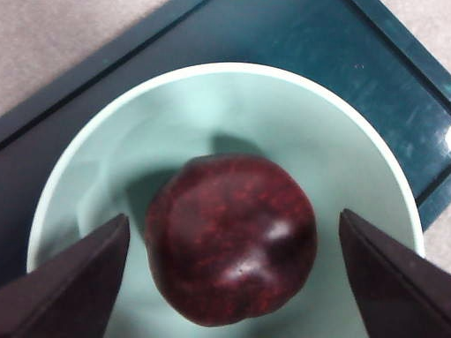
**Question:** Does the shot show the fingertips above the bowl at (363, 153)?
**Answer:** no

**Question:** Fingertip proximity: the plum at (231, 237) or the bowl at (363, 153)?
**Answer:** the plum

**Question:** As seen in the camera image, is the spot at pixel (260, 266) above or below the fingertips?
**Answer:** below

